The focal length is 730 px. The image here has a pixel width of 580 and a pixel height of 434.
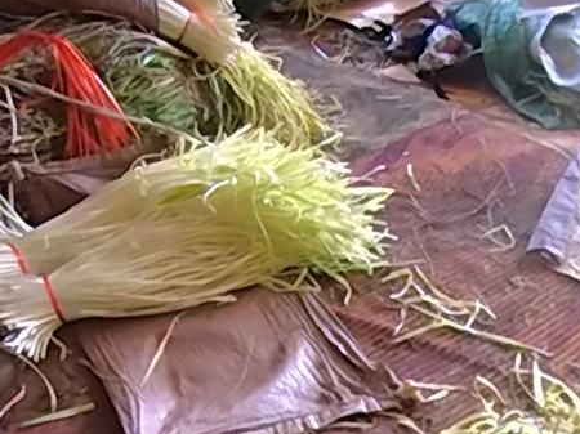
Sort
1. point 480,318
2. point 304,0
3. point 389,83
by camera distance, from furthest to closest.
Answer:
point 304,0 → point 389,83 → point 480,318

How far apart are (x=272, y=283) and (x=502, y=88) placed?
0.909 m

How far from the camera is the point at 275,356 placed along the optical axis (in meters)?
0.972

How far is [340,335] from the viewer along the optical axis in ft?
3.304

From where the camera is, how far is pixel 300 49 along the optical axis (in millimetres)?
1986

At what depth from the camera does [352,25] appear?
7.338 ft

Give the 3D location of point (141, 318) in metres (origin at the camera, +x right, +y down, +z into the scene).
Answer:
(-0.208, 0.142, 1.018)

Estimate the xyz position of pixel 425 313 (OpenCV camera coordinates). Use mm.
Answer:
(192, 137, 1045)

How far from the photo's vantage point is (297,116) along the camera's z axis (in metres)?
1.514

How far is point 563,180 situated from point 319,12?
1176mm

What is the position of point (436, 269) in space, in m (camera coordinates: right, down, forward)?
(0.222, 0.080, 1.123)

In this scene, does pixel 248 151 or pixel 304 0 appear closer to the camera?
pixel 248 151

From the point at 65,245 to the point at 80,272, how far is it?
5.4 cm

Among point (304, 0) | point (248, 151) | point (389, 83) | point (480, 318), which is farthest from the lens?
point (304, 0)

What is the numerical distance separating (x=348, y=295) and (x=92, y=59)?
1.919 feet

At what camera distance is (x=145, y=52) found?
50.07 inches

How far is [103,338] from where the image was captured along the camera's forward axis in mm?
999

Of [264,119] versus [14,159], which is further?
[264,119]

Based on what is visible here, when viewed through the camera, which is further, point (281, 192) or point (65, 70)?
point (65, 70)

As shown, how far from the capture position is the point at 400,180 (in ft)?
4.338

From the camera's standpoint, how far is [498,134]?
1.470 metres

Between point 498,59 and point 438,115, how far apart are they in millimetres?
287

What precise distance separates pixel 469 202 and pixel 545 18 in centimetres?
71.4
